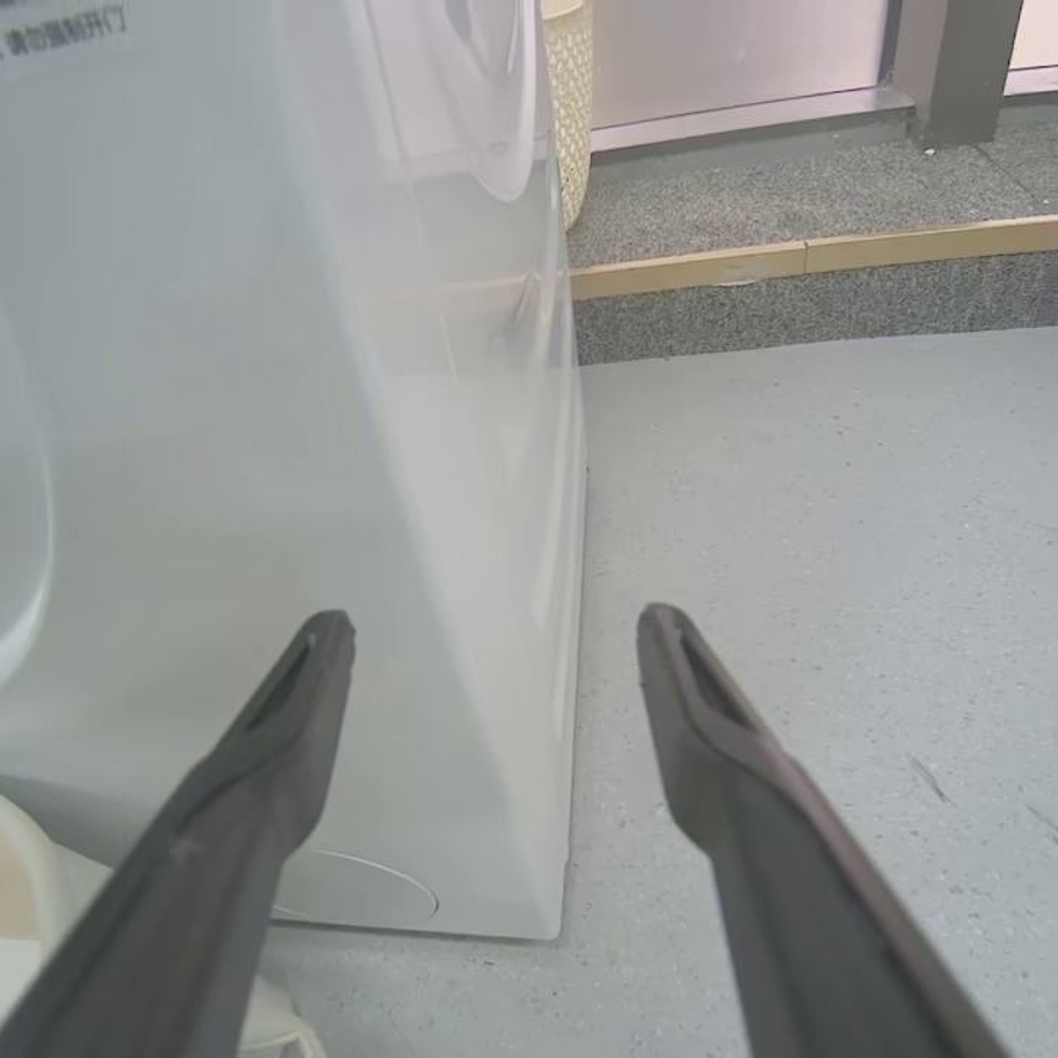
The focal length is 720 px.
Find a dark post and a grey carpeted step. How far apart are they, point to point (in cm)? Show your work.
Dark post: at (952, 66), depth ~ 79.2 cm
Grey carpeted step: at (1029, 146), depth ~ 79.6 cm
Gap across the image ~ 12.6 cm
Depth gap = 79.6 - 79.2 = 0.4 cm
Straight-line distance = sqrt(gap across the image**2 + depth gap**2) = sqrt(12.6**2 + 0.4**2) = 12.6 cm
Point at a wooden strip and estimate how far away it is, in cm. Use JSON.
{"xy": [1029, 232], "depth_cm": 68.7}
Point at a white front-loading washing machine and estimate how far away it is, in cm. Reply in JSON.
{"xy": [219, 443], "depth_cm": 15.7}
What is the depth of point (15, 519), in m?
0.21
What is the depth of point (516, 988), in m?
0.39
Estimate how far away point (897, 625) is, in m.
0.52
